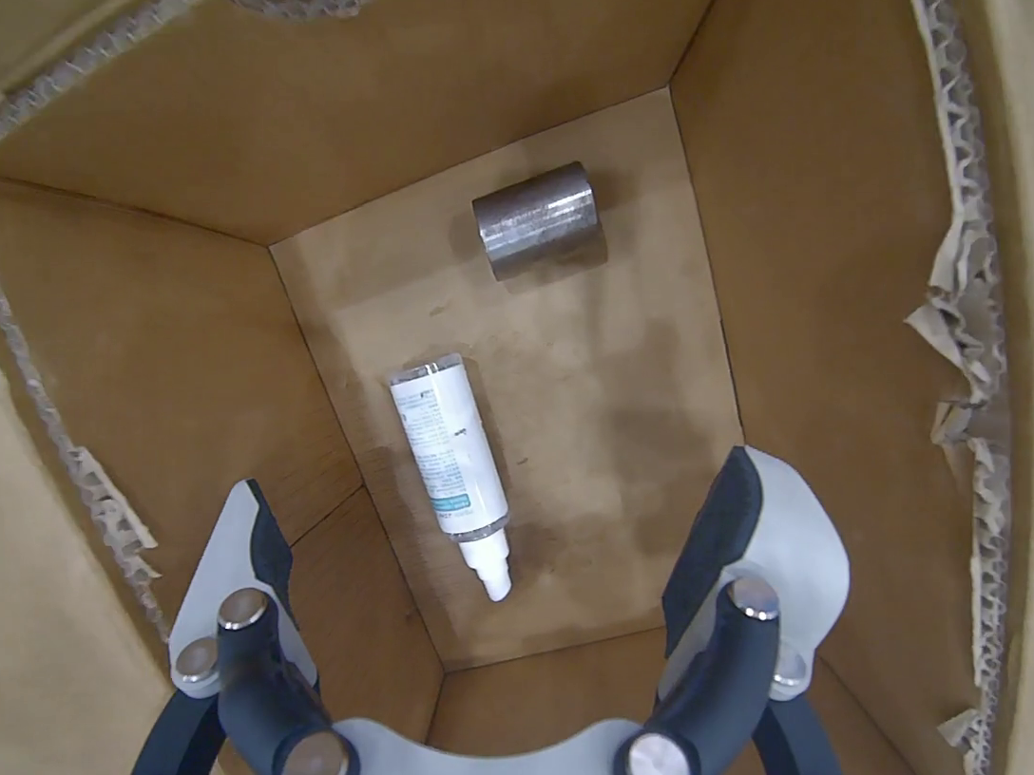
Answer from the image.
### A scanner reads this picture one horizontal line at a time, beginning with the top line. Which of the dull metal cylinder at (542, 219) or the white spray bottle at (455, 455) does it reach first? Format: JSON
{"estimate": "the dull metal cylinder"}

### Working up from the photo's lower edge, would the white spray bottle at (455, 455) be met later than the dull metal cylinder at (542, 219)? Format: JSON
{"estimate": "no"}

